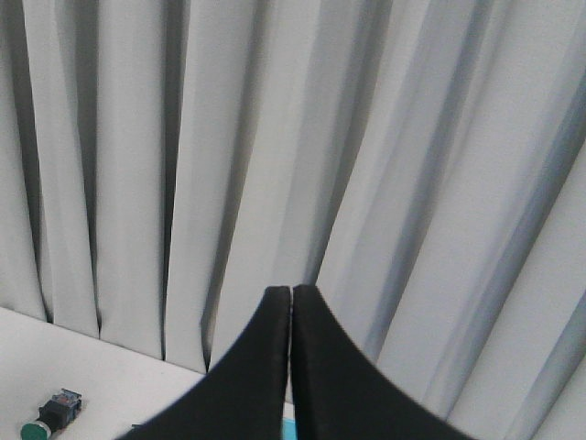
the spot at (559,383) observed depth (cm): 61
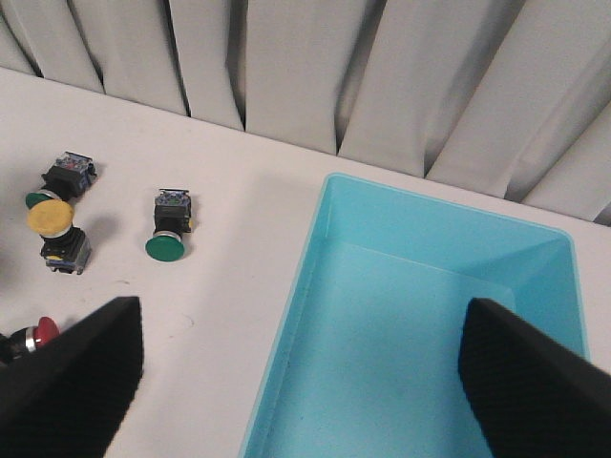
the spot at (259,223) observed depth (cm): 54
